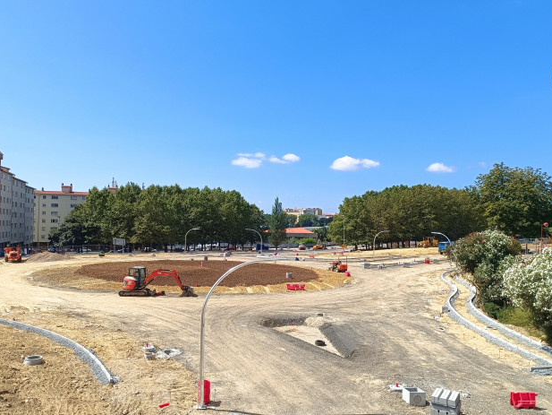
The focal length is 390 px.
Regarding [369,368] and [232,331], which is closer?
[369,368]

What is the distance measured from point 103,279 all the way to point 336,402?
36725mm

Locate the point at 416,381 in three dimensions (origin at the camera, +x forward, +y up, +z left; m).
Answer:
(17.10, -7.52, -6.07)

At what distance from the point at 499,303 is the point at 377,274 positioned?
25.0 meters

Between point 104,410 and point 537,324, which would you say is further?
point 537,324

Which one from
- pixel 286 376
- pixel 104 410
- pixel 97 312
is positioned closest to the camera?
pixel 104 410

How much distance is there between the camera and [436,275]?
55560 mm

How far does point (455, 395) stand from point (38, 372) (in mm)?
16842

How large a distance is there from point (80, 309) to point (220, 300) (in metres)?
11.4

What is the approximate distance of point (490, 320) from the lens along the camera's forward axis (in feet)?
88.1

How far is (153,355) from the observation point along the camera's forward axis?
19.3 meters

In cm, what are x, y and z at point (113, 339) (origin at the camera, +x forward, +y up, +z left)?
(2217, -755, 935)

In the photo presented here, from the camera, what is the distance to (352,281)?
49.0m

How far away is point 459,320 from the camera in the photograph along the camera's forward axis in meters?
28.3

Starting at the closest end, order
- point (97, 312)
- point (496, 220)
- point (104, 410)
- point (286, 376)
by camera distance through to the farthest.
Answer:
1. point (104, 410)
2. point (286, 376)
3. point (97, 312)
4. point (496, 220)

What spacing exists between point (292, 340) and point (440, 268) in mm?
47971

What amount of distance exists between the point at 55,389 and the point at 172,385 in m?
4.52

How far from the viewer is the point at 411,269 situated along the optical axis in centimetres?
6237

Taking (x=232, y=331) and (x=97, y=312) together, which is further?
(x=97, y=312)

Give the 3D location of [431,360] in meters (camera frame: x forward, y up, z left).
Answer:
(19.92, -7.71, -7.83)

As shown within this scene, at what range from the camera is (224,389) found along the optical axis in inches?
626

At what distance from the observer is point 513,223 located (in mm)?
63722

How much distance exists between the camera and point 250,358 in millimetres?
19564
